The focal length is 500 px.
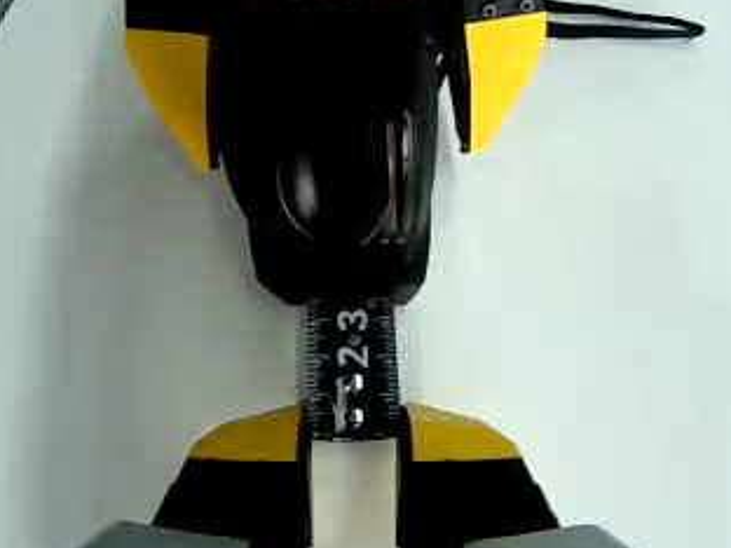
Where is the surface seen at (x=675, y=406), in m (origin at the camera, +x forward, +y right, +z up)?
(0.129, 0.095, -0.046)

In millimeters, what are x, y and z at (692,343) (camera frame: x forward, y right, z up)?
(134, 104, -27)

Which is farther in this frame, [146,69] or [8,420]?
[8,420]

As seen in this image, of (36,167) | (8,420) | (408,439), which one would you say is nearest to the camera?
(408,439)

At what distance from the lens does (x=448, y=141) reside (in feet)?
0.52

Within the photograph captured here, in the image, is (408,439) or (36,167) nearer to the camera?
(408,439)

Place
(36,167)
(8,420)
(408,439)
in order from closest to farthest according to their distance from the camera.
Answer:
(408,439)
(8,420)
(36,167)

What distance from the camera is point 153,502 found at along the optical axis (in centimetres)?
12.5

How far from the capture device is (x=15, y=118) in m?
0.17

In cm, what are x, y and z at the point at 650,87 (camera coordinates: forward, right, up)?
(16.4, 11.5, 6.9)

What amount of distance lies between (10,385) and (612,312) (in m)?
0.20

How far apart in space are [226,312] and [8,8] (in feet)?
0.80

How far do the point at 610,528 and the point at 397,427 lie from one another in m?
0.07

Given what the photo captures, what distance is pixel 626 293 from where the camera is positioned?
5.52 inches

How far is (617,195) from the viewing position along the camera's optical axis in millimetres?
150

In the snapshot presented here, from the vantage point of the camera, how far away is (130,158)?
0.520 ft

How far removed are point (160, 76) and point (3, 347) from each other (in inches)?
4.44

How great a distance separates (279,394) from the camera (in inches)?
5.30

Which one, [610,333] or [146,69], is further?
[610,333]

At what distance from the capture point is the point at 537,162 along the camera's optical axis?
0.15 meters

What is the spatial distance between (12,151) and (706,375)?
0.879 feet

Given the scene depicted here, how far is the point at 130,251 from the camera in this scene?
0.15 metres

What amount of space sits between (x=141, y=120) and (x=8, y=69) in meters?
0.10
